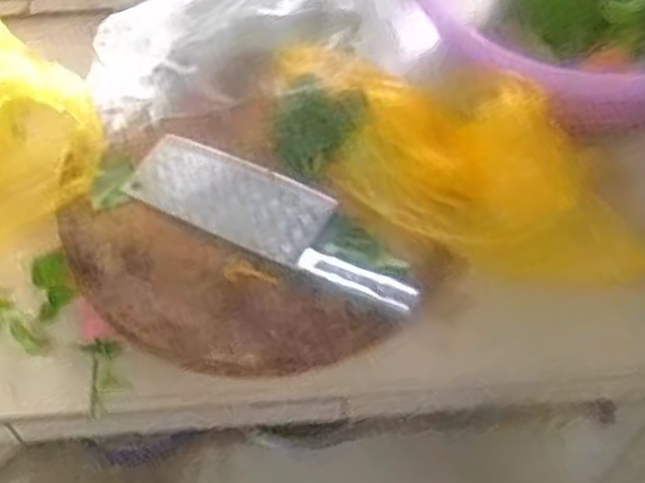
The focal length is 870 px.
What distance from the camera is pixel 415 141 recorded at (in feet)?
2.719

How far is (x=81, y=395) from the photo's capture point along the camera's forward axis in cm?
75.4

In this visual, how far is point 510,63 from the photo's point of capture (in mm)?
843

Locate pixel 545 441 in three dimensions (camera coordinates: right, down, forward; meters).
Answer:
(0.266, 0.241, 1.068)

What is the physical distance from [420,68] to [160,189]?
30.3cm

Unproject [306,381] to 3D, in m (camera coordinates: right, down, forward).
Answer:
(-0.017, 0.125, 0.780)

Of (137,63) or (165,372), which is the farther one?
(137,63)

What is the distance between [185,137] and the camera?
0.849m

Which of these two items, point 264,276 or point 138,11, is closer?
point 264,276

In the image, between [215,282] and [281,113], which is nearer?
[215,282]

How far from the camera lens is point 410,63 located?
919 millimetres

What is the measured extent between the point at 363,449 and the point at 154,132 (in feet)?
1.857

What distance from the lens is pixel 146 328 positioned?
743mm

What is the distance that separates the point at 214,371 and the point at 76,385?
0.128 metres

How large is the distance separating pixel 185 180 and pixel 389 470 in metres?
0.559

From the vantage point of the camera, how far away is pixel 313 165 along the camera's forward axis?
0.841m

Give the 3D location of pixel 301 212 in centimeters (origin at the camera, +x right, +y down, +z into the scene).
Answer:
(-2.1, -2.8, 80.8)

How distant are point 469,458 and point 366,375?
429 mm

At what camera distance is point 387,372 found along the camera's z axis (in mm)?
772

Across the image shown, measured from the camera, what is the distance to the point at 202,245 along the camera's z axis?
0.798 metres

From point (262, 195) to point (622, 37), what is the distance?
16.20 inches
